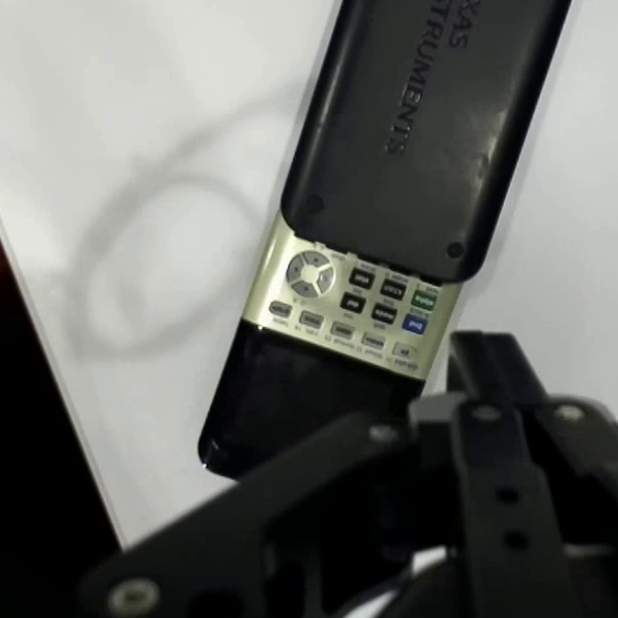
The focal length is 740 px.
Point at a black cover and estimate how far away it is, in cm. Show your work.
Location: (455, 2)
Endpoints: (328, 49), (531, 113)
Apparent span = √((531 - 328)² + (113 - 49)²) = 213 px
Actual span ≈ 8.0 cm
Depth = focal length × actual span / apparent span = 740 × 8.0 / 213 = 27.8 cm
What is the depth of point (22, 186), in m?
0.292
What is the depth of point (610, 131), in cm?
30.3
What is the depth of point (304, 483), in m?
0.106
